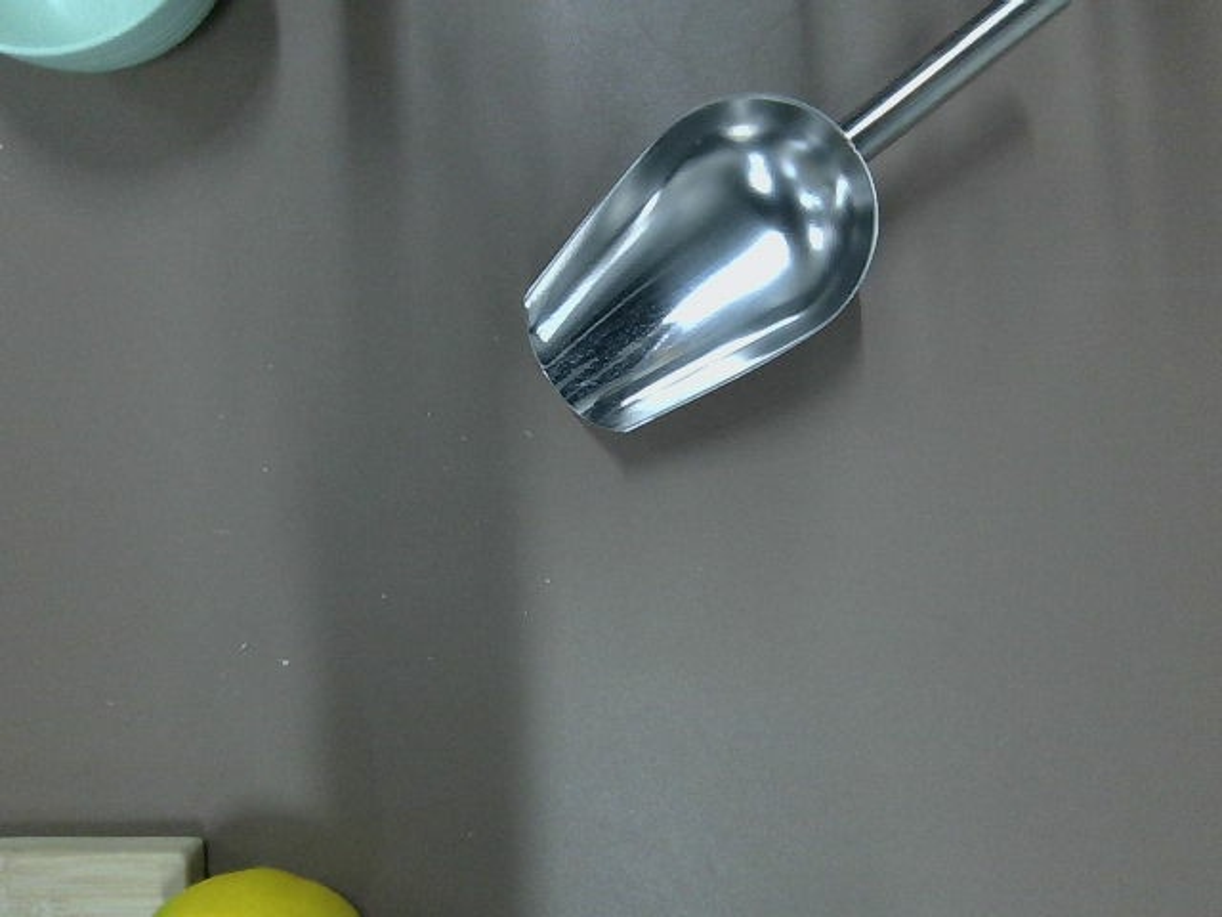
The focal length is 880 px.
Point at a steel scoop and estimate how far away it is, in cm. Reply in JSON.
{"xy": [732, 243], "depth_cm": 34.0}
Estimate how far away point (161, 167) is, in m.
0.382
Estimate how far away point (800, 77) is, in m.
0.369
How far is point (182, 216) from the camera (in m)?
0.381
